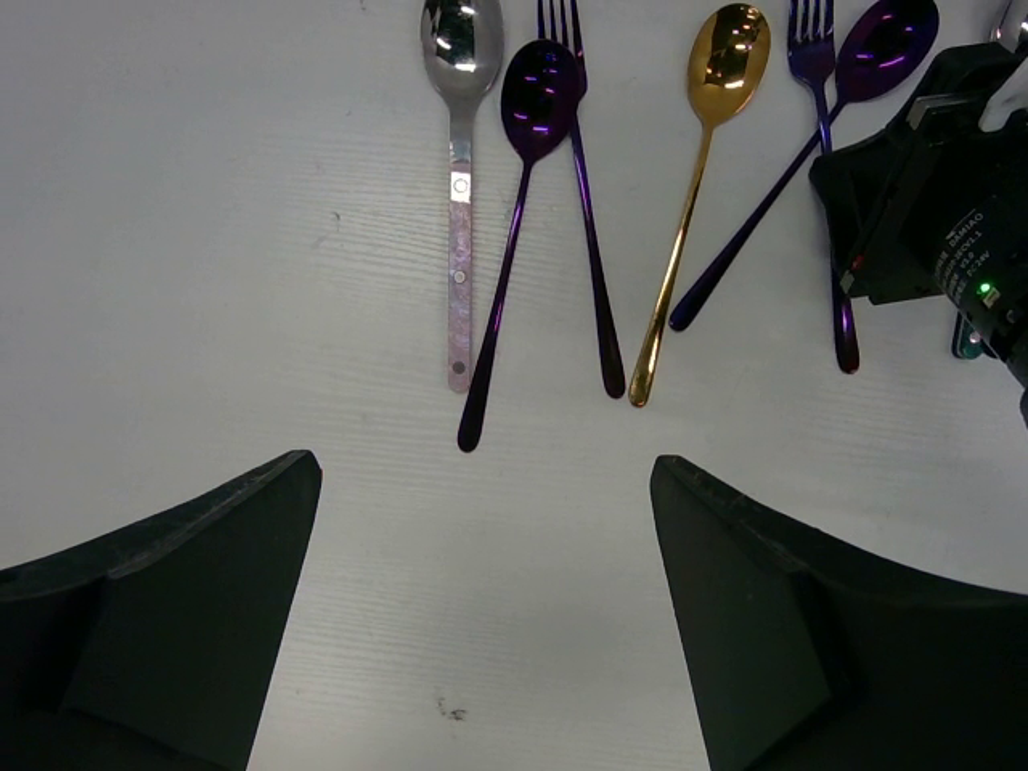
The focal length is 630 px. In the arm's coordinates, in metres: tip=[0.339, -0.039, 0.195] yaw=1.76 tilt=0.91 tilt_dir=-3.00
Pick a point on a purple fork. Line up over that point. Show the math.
Purple fork: pixel (612, 368)
Spot straight below the gripper: (475, 438)
Error right in the image ≈ 0.071 m
Error up in the image ≈ 0.036 m
Image right, in the arm's axes = (cos(yaw), sin(yaw)) = (cos(1.76), sin(1.76)) = (-0.188, 0.982)
Image up, in the arm's axes = (-sin(yaw), cos(yaw)) = (-0.982, -0.188)
Move = error right * image right + error up * image up = 0.071 * (-0.188, 0.982) + 0.036 * (-0.982, -0.188) = (-0.049, 0.063) m
New position = tip + move = (0.339, -0.039) + (-0.049, 0.063) = (0.290, 0.024) m
Distance to move = sqrt((-0.049)^2 + 0.063^2) = 0.080 m
Lined up before moving (within 0.02 m)? 0.080 >= 0.02, so no
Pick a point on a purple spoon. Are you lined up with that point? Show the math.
Purple spoon: pixel (540, 95)
Spot straight below the gripper: (475, 438)
Error right in the image ≈ 0.030 m
Error up in the image ≈ 0.167 m
Image right, in the arm's axes = (cos(yaw), sin(yaw)) = (cos(1.76), sin(1.76)) = (-0.188, 0.982)
Image up, in the arm's axes = (-sin(yaw), cos(yaw)) = (-0.982, -0.188)
Move = error right * image right + error up * image up = 0.030 * (-0.188, 0.982) + 0.167 * (-0.982, -0.188) = (-0.170, -0.002) m
New position = tip + move = (0.339, -0.039) + (-0.170, -0.002) = (0.169, -0.041) m
Distance to move = sqrt((-0.170)^2 + (-0.002)^2) = 0.170 m
Lined up (within 0.02 m)? 0.170 >= 0.02, so no
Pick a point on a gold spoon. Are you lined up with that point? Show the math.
Gold spoon: pixel (733, 40)
Spot straight below the gripper: (475, 438)
Error right in the image ≈ 0.124 m
Error up in the image ≈ 0.196 m
Image right, in the arm's axes = (cos(yaw), sin(yaw)) = (cos(1.76), sin(1.76)) = (-0.188, 0.982)
Image up, in the arm's axes = (-sin(yaw), cos(yaw)) = (-0.982, -0.188)
Move = error right * image right + error up * image up = 0.124 * (-0.188, 0.982) + 0.196 * (-0.982, -0.188) = (-0.216, 0.085) m
New position = tip + move = (0.339, -0.039) + (-0.216, 0.085) = (0.123, 0.046) m
Distance to move = sqrt((-0.216)^2 + 0.085^2) = 0.232 m
Lined up (within 0.02 m)? 0.232 >= 0.02, so no
